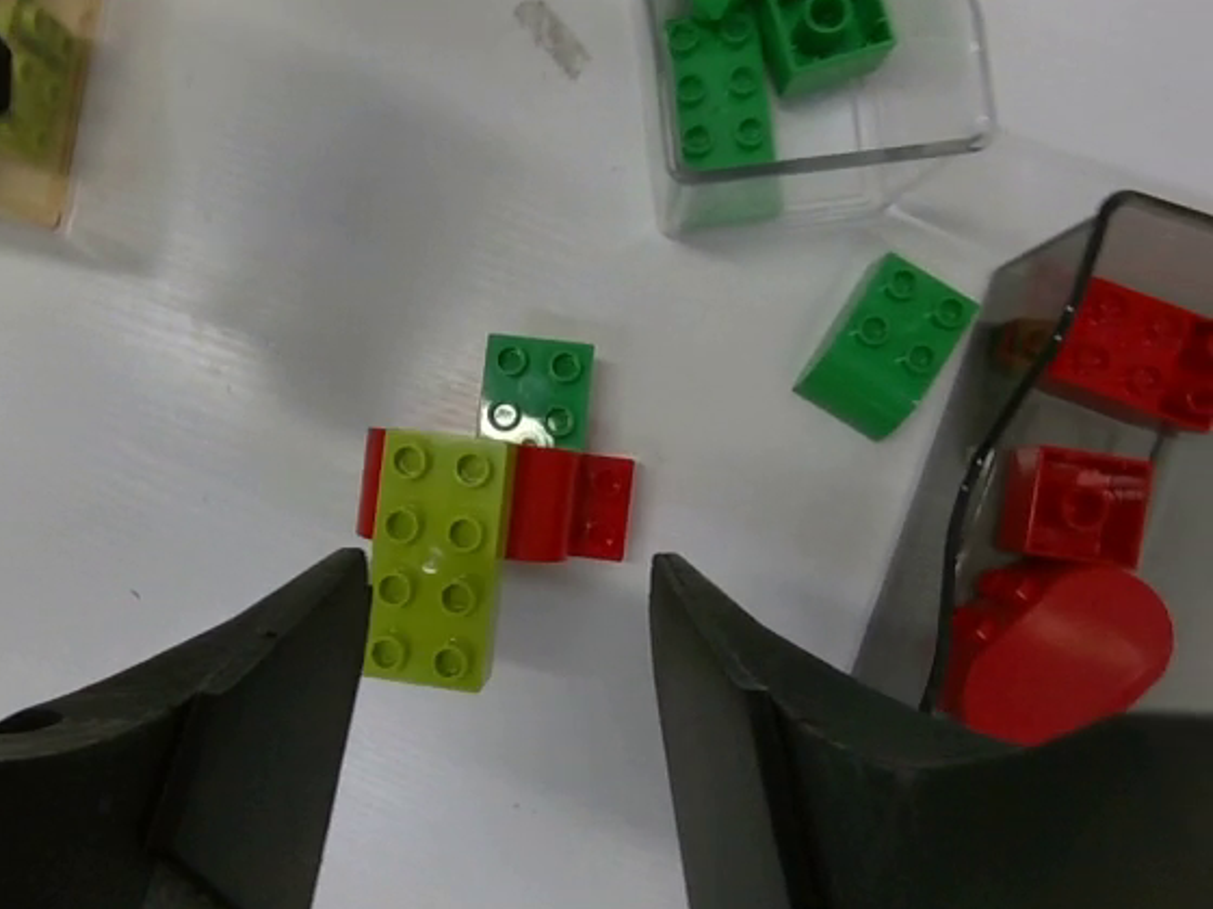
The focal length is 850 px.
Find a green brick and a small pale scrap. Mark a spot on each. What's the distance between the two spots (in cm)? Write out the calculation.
Green brick: pixel (902, 323), depth ≈ 25.1 cm
Small pale scrap: pixel (536, 16), depth ≈ 27.6 cm
Difference in the image plane ≈ 15.1 cm
Depth difference = 27.6 − 25.1 = 2.5 cm
Total distance = √(difference in the image plane² + depth difference²) = √(15.1² + 2.5²) = 15.3 cm
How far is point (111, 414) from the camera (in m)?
0.286
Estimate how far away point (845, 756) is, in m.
0.062
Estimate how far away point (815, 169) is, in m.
0.208
